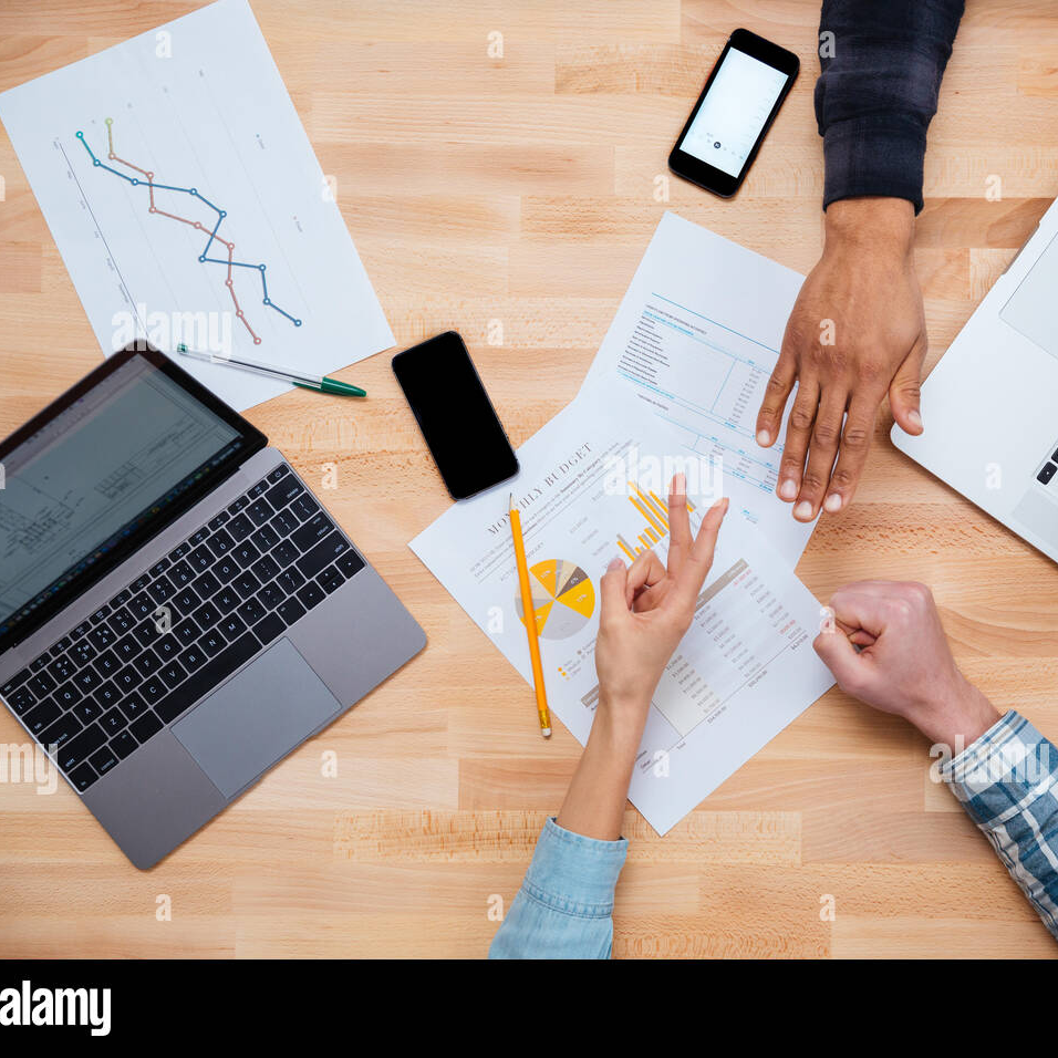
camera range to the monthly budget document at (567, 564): 84.9 centimetres.
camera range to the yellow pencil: 84.3 centimetres.
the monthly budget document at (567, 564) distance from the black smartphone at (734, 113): 36.8 centimetres.
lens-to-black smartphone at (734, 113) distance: 84.7 centimetres.
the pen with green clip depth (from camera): 84.5 centimetres.
